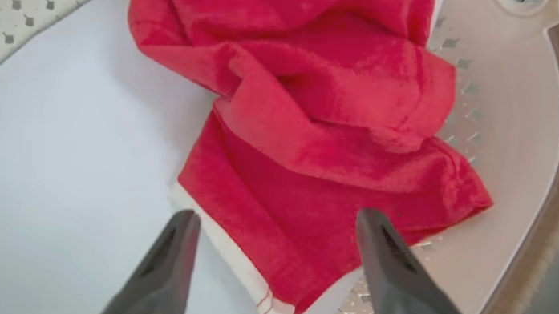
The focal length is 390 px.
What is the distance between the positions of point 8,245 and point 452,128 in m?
0.24

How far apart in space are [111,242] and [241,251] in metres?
0.07

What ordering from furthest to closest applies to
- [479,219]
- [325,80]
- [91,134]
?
[91,134], [479,219], [325,80]

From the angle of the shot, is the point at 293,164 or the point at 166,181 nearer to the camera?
the point at 293,164

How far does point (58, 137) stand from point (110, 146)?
0.091 ft

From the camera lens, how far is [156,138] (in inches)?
8.65

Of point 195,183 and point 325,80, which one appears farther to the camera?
point 195,183

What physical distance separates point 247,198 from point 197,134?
0.05 metres

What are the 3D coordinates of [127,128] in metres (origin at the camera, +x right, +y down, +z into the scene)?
(-0.085, -0.016, 0.218)

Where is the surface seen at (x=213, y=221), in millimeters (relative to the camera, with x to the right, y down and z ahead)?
(-34, 33, 198)

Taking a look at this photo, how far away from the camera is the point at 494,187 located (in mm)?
185

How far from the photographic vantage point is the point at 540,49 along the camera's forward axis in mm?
165

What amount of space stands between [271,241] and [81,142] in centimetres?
11.9

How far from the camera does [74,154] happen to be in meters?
0.21

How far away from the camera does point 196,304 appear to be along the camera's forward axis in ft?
0.65

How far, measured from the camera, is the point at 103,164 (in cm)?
21.5

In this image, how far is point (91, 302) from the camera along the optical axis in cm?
20.6

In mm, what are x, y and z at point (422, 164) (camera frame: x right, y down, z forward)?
(66, 4, 182)

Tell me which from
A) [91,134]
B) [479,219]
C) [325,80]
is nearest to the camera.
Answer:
[325,80]

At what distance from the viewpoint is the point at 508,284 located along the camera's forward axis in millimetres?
151

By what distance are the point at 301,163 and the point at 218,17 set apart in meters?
0.07

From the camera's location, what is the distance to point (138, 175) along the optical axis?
21.7 cm

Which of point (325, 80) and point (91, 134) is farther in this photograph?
point (91, 134)
